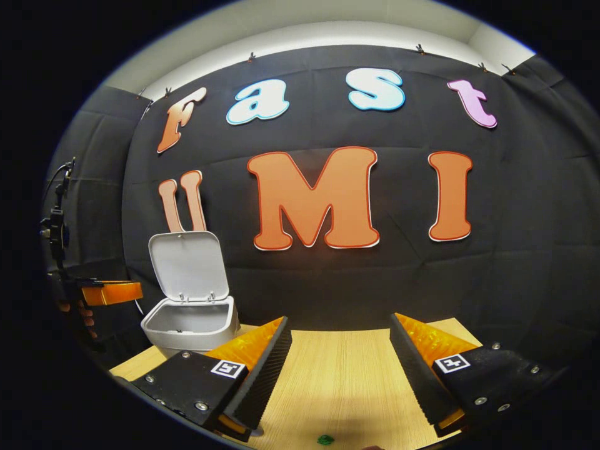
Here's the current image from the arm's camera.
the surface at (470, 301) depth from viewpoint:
51 cm
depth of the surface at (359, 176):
53 cm
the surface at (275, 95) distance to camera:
55 cm
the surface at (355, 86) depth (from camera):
50 cm
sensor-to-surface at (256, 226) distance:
63 cm
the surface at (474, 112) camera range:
41 cm
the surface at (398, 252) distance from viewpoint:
55 cm
